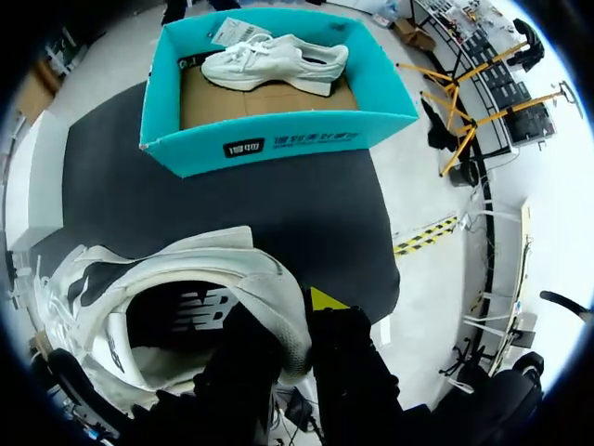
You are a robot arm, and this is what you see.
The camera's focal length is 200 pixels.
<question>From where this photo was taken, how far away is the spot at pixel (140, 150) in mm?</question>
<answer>Depth: 285 mm.</answer>
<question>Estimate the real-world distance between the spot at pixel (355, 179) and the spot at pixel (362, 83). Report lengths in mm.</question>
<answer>Around 227 mm, point to point.</answer>
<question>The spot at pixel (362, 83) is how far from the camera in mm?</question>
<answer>345 mm from the camera.</answer>
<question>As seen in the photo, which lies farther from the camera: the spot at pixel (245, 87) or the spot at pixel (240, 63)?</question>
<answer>The spot at pixel (245, 87), I'd say.</answer>
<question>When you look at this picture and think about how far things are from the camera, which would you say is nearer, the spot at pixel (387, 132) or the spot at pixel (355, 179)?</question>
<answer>Looks like the spot at pixel (387, 132).</answer>
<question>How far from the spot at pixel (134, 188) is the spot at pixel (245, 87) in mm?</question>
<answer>I'd say 300 mm.</answer>
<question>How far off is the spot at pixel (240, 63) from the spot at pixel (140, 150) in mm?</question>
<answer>It comes to 260 mm.</answer>
